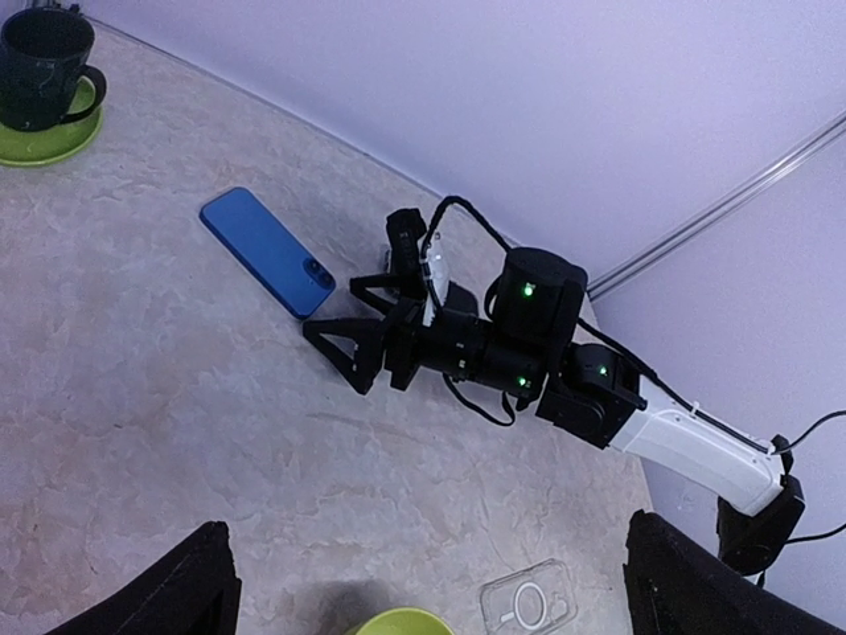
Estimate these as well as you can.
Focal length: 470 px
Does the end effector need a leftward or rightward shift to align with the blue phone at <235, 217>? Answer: left
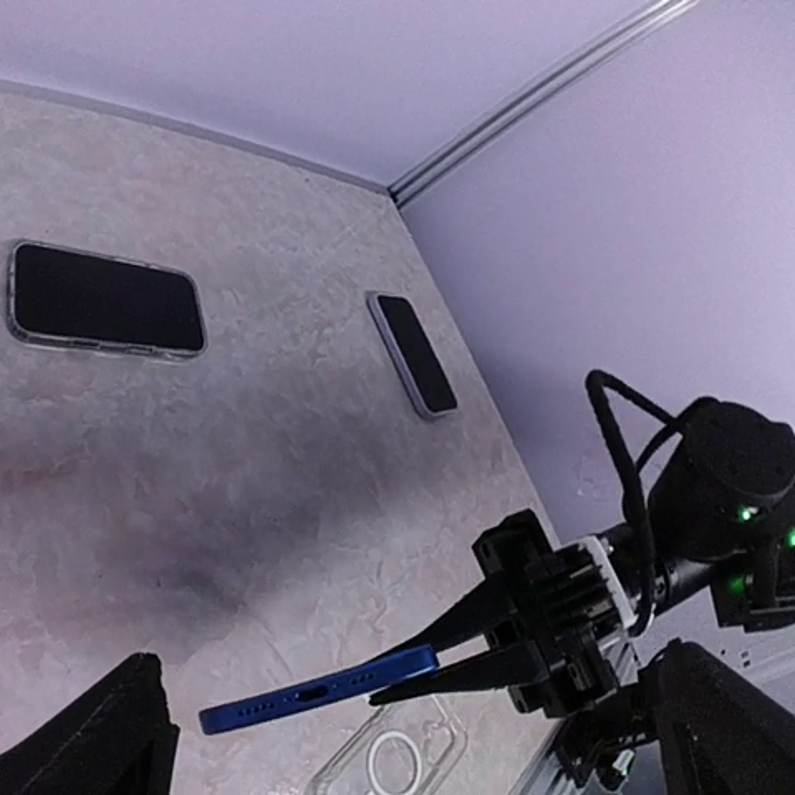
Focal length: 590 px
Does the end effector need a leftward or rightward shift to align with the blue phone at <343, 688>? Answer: left
